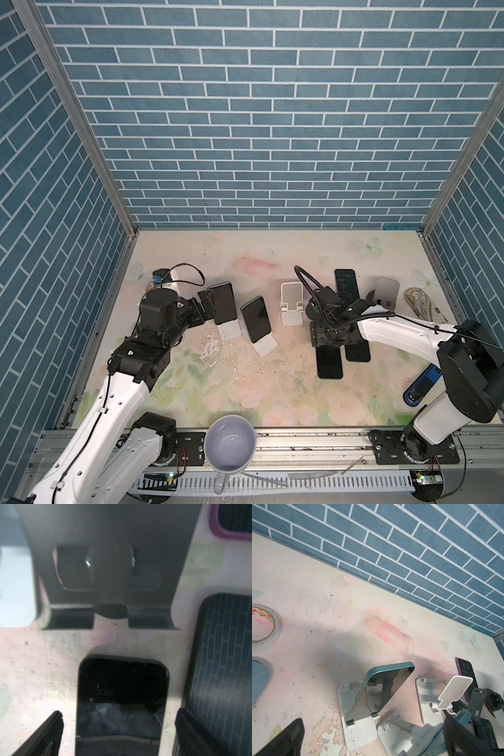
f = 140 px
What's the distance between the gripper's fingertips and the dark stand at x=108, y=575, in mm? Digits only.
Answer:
82
